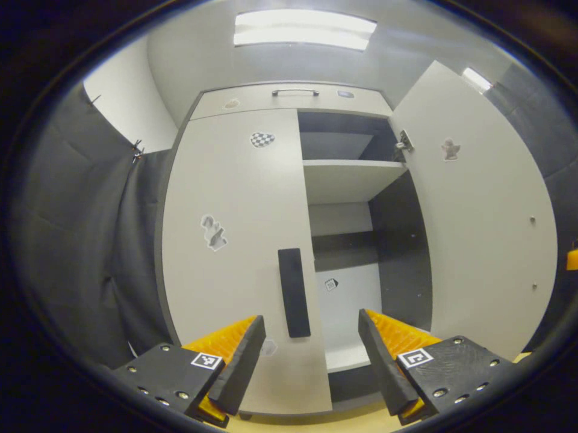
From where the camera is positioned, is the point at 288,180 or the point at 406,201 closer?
the point at 288,180

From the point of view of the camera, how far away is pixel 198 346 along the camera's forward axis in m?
0.082

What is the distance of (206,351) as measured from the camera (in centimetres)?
7.9

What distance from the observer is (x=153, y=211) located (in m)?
0.852

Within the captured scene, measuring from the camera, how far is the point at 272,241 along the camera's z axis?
0.970 ft

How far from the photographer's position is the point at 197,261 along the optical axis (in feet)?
0.927

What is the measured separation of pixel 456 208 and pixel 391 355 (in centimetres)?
29.6

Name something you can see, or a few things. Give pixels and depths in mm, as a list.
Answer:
- pale shelf (349, 177): 438 mm
- tall dark bar handle (294, 293): 238 mm
- double-door shoe cabinet (292, 99): 408 mm

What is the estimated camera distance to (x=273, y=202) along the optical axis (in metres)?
0.315

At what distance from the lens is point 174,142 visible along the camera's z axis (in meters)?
0.357

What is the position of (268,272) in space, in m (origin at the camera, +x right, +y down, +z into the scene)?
(-0.032, 0.097, 0.281)

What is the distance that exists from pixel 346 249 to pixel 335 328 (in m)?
0.308

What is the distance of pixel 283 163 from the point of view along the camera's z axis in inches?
13.39

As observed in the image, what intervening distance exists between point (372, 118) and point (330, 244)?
0.444 m

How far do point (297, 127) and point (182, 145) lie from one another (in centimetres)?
25.7

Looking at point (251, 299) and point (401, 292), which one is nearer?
point (251, 299)

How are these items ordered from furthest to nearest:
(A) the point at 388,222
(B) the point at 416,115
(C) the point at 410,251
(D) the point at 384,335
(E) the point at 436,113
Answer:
1. (A) the point at 388,222
2. (C) the point at 410,251
3. (B) the point at 416,115
4. (E) the point at 436,113
5. (D) the point at 384,335

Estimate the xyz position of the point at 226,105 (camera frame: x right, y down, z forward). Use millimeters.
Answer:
(-168, -322, 401)
